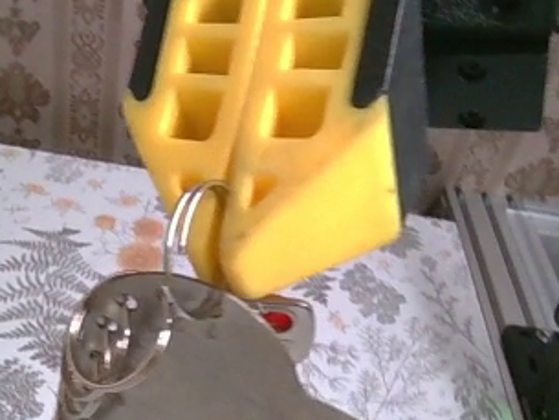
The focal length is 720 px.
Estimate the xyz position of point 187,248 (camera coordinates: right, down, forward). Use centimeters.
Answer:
(-1.6, 0.7, 12.3)

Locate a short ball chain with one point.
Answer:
(76, 419)

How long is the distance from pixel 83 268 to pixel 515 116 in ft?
1.534

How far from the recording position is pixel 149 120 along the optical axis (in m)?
0.133

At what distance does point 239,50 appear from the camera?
0.132 meters

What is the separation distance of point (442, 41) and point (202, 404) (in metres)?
0.102

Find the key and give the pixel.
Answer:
(283, 320)

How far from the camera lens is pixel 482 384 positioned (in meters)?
0.574

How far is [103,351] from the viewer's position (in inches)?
4.74

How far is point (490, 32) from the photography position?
0.167 metres

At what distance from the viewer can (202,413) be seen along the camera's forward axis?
12.2 centimetres

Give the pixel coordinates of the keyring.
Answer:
[77, 364]

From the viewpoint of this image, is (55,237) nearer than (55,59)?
Yes

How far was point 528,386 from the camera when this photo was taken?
56.7 cm

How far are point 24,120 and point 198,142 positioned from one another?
0.684 metres

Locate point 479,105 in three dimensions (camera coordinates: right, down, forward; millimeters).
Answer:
(49, -25, 179)

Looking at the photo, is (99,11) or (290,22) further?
(99,11)

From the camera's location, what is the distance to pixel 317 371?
54.8 cm

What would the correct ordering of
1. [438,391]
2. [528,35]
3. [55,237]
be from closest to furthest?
[528,35] → [438,391] → [55,237]

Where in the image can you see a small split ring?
(187,213)

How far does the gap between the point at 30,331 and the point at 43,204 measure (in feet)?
0.505
